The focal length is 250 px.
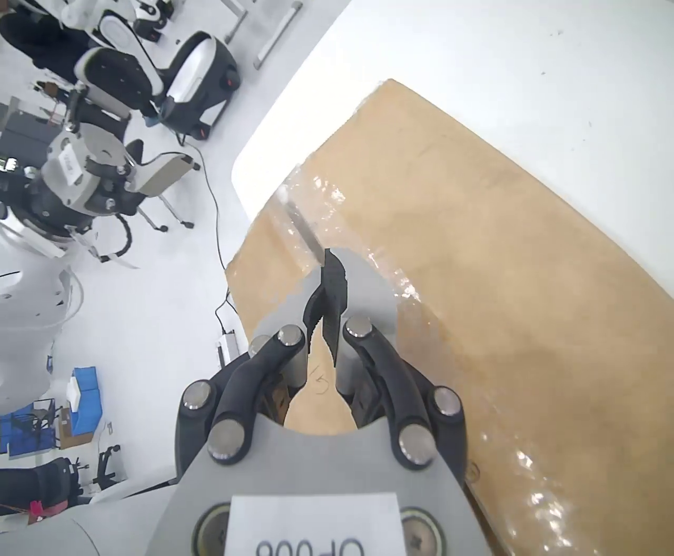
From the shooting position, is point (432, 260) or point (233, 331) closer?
point (432, 260)

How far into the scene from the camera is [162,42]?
2.526m

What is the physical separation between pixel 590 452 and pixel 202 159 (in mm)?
2239

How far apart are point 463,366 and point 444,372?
1.0cm

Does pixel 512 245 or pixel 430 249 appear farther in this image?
pixel 430 249

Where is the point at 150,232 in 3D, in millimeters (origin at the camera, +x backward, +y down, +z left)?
(-2192, -347, 1561)

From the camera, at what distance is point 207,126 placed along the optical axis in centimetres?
173.3

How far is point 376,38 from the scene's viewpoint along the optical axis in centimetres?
39.1

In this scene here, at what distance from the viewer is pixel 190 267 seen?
1.731 metres

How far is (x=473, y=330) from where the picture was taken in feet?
0.419

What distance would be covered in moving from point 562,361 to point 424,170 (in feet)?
0.406

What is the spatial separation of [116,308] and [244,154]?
2.564 m

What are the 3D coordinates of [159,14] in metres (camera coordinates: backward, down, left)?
(-2.367, -2.692, 1.744)

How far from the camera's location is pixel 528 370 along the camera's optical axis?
0.367 feet

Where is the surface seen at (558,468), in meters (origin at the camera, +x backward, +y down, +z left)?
(-0.098, 0.086, -0.101)

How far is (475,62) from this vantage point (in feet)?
0.974

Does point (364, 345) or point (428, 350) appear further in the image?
point (428, 350)

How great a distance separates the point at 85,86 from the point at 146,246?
7.990 ft

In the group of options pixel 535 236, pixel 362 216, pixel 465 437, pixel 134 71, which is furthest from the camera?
pixel 134 71

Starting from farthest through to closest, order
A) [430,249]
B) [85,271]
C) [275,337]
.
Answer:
1. [85,271]
2. [430,249]
3. [275,337]

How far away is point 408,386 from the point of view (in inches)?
2.70

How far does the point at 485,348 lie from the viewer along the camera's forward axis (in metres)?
0.123

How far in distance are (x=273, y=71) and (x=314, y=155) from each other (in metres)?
1.796
